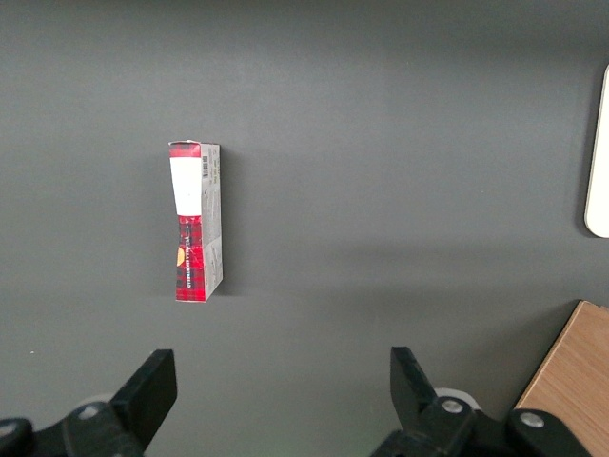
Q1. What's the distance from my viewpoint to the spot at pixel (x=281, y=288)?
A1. 57.3 centimeters

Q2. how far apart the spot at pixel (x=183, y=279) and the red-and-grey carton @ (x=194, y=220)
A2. 9.6 centimeters

